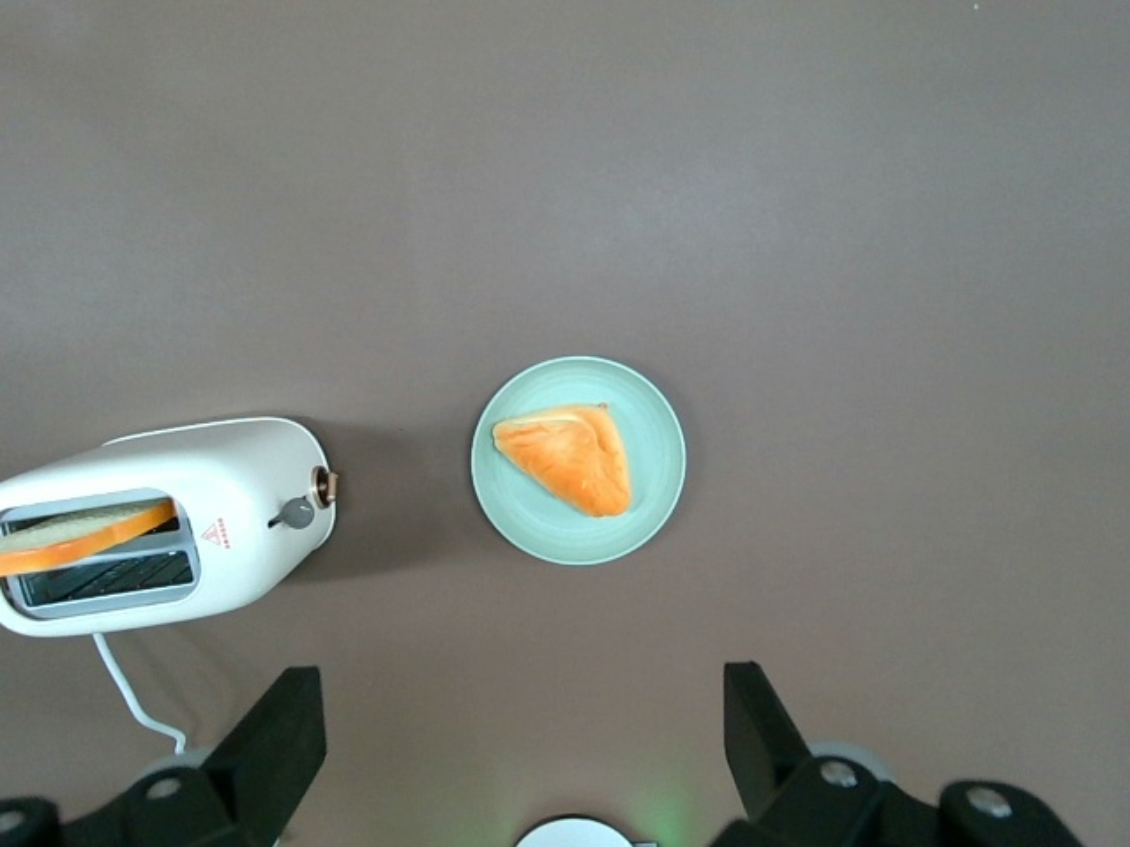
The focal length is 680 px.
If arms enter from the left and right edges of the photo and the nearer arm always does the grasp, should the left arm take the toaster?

yes

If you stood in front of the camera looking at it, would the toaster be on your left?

no

